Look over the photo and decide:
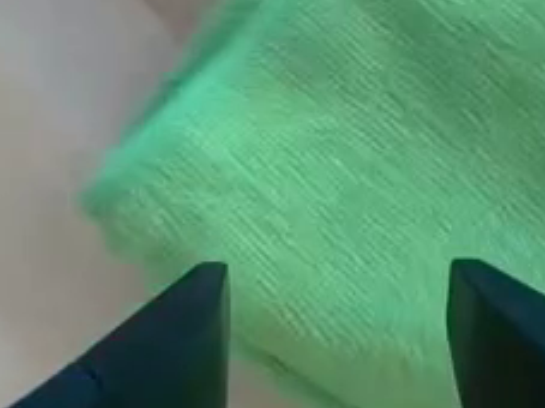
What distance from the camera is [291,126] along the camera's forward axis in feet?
0.568

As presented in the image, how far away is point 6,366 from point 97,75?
0.077 m

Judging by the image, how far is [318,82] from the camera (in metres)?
0.170

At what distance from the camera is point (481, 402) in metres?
0.094

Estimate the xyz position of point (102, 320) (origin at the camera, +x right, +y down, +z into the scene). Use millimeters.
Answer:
(-41, 28, 190)

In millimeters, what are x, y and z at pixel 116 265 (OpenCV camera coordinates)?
(-37, 14, 187)

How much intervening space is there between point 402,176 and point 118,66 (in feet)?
0.228

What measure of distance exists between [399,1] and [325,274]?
62 mm

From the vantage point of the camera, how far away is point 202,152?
0.585ft

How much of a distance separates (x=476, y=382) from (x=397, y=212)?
78 millimetres

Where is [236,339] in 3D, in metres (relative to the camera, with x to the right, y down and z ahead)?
(-0.008, 0.031, 0.184)

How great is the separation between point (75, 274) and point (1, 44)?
58 millimetres

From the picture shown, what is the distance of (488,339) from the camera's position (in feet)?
0.300

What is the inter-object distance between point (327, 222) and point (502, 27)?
56 millimetres

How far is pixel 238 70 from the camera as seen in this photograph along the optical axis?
174 millimetres

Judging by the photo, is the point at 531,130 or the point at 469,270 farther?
the point at 531,130

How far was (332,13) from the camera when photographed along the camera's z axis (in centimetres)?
16.8

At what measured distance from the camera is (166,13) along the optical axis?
17.5 centimetres

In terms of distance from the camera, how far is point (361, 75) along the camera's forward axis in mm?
168

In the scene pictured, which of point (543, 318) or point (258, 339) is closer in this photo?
point (543, 318)

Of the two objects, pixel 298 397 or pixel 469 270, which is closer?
pixel 469 270
